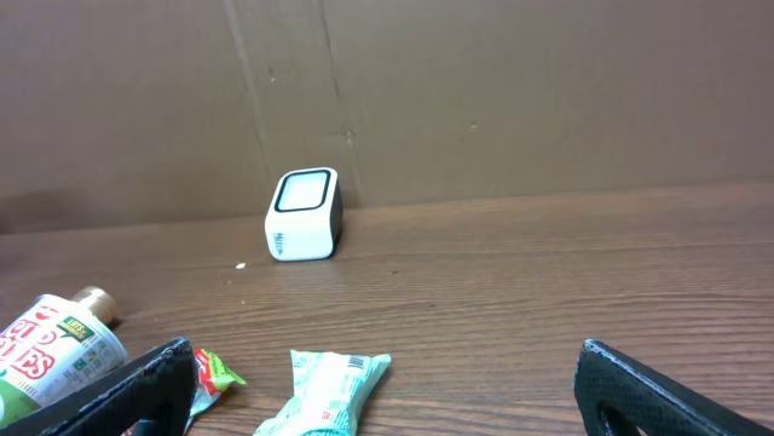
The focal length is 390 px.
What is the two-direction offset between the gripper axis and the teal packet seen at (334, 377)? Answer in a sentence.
In the gripper's frame, pointing the fingers straight at the teal packet seen at (334, 377) calls for a shift of 37 mm to the left and 157 mm down.
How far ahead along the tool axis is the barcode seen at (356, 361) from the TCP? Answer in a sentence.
The gripper's remaining advance to be level with the barcode seen at (356, 361) is 156 mm.
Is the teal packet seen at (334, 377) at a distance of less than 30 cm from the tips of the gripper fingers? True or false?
true
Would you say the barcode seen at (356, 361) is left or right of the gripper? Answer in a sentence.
The lateral correction needed for the barcode seen at (356, 361) is to the left.
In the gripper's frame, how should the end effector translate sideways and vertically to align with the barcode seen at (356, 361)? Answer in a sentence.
In the end effector's frame, pointing the fingers straight at the barcode seen at (356, 361) calls for a shift of 22 mm to the left and 156 mm down.
